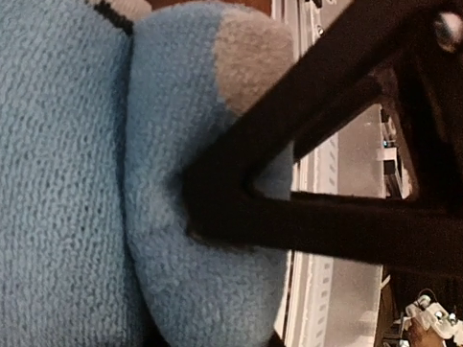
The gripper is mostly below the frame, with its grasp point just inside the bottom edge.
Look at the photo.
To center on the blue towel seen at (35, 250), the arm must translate left.
